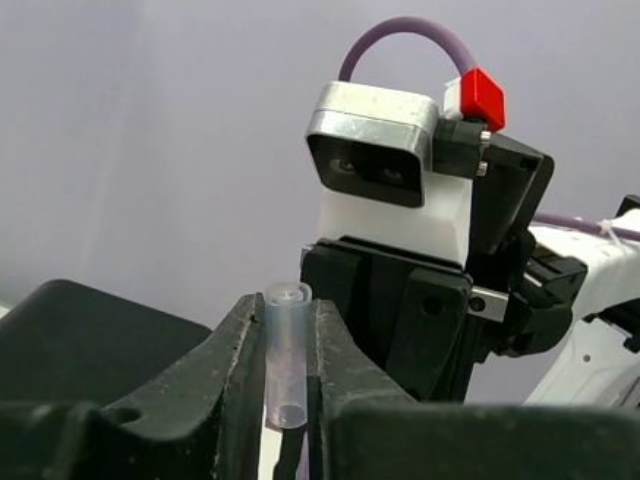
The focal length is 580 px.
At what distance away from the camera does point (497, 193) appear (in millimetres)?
274

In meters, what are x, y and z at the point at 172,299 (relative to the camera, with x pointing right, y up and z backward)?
(-0.215, -0.086, -0.829)

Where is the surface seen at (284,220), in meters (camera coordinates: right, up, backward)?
(-0.048, 0.027, -0.781)

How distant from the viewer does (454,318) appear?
0.194 m

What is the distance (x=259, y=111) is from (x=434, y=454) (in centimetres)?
73.2

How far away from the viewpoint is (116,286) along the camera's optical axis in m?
0.829

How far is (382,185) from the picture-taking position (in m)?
0.208

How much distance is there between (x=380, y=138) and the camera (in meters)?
0.186

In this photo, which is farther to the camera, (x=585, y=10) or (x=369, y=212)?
(x=585, y=10)

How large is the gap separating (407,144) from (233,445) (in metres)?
0.123

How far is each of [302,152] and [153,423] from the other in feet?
2.280

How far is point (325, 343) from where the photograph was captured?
108 millimetres

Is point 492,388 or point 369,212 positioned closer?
point 369,212

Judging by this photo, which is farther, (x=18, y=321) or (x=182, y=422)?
(x=18, y=321)

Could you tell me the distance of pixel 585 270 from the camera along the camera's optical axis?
0.359m

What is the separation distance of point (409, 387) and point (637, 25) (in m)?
0.651

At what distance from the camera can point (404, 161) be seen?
18.9 centimetres

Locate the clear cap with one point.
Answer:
(284, 365)
